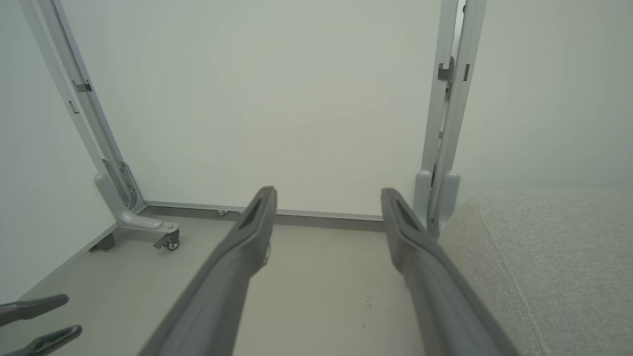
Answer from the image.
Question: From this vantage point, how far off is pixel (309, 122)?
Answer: 727mm.

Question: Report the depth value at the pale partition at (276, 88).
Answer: 702mm.

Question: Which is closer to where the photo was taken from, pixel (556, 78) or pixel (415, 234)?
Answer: Pixel (415, 234).

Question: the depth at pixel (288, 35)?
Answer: 639mm.

